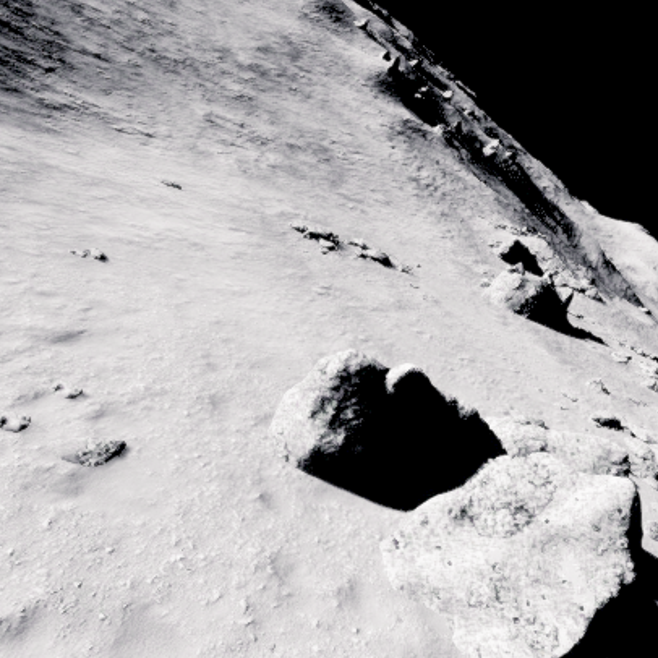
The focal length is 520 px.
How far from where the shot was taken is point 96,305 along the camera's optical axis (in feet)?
40.6

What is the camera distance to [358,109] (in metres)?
76.1

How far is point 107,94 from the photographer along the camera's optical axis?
1302 inches

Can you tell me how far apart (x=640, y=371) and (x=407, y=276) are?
1383cm

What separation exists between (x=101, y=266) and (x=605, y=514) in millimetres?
13214

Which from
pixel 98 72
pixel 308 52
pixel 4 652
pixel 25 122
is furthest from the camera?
pixel 308 52

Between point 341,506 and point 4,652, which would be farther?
point 341,506

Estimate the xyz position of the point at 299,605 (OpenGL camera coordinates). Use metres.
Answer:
(-0.41, -3.81, -6.69)

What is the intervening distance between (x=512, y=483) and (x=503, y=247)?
46.3 meters

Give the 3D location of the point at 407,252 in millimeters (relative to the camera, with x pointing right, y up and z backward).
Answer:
(5131, 4807, -34969)

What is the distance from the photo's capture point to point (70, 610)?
5.62 metres

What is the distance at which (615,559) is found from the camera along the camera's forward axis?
741 centimetres

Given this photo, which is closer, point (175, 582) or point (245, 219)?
point (175, 582)

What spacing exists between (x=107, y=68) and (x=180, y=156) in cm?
1071

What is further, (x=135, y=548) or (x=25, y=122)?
(x=25, y=122)

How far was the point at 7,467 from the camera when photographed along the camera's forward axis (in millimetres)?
7164

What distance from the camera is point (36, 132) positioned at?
22.5m

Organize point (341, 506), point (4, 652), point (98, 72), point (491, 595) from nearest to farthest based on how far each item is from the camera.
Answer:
point (4, 652)
point (491, 595)
point (341, 506)
point (98, 72)

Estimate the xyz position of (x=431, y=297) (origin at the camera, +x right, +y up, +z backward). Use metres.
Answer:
(5.01, 1.39, -25.75)

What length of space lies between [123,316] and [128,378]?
265cm

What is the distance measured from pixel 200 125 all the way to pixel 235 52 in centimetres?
2962

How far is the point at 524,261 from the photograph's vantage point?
51.8m

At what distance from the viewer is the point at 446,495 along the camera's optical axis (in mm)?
8962
